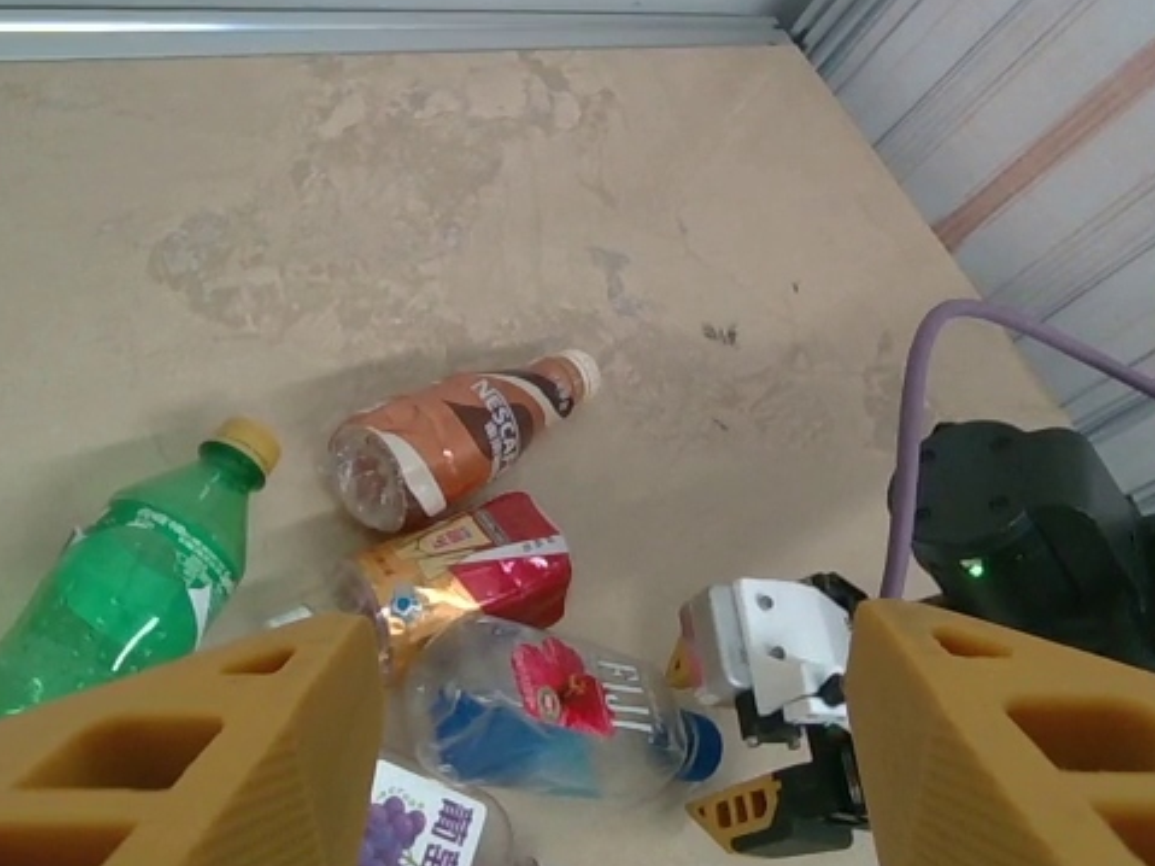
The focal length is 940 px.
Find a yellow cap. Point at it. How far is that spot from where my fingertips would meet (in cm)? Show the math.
Where the fingertips would meet: at (606, 645), depth ≈ 9.4 cm
Yellow cap: at (247, 435), depth ≈ 41.0 cm
Forward = object depth - fingertip depth = 41.0 - 9.4 = 31.6 cm
Right of the fingertips ≈ -15.4 cm
Down from the fingertips ≈ 2.4 cm
Total distance = sqrt(forward^2 + right^2 + down^2) = sqrt(31.6^2 + (-15.4)^2 + 2.4^2) = 35.2 cm
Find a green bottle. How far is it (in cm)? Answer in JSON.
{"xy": [133, 592], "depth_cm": 34.4}
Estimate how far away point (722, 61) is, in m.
0.857
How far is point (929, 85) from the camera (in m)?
0.913
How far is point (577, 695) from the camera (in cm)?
38.1
